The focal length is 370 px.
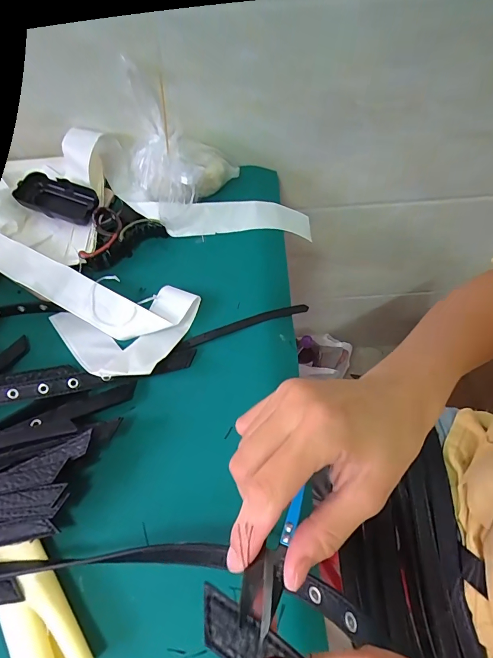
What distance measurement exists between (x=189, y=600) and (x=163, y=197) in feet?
1.435

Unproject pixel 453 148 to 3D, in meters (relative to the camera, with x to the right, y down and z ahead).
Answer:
(0.308, -0.269, 0.555)

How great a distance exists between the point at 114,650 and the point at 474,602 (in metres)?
0.326

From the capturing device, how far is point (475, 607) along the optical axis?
1.150 ft

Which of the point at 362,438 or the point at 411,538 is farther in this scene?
the point at 411,538

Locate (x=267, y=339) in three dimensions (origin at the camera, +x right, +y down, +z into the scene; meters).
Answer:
(0.024, 0.012, 0.428)

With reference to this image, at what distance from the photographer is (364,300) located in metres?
0.962

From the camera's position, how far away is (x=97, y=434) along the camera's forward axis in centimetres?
34.9

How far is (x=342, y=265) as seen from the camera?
2.778ft

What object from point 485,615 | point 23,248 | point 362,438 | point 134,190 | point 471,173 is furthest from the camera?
point 471,173

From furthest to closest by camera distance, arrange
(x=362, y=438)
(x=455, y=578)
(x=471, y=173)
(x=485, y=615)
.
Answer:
(x=471, y=173) → (x=455, y=578) → (x=485, y=615) → (x=362, y=438)

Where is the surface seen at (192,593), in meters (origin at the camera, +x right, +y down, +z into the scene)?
(-0.046, 0.222, 0.313)

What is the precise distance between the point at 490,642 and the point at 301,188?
1.995 feet

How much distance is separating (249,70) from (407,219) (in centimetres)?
40.4

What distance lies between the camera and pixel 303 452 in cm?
16.8

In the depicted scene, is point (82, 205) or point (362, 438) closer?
point (362, 438)

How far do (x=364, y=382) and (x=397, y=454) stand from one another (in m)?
0.044

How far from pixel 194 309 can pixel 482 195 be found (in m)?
0.591

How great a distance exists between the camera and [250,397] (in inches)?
16.06

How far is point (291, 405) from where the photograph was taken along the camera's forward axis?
0.617 ft

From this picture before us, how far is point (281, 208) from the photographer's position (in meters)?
0.540

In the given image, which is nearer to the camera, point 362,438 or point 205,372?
point 362,438

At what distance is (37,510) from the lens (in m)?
0.320
